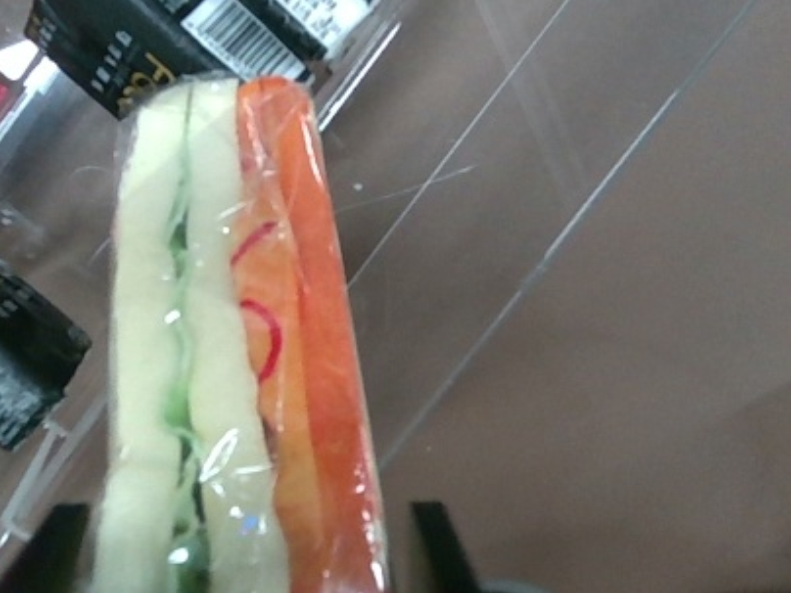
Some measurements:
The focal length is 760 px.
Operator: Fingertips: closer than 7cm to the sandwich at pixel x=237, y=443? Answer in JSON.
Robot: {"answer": true}
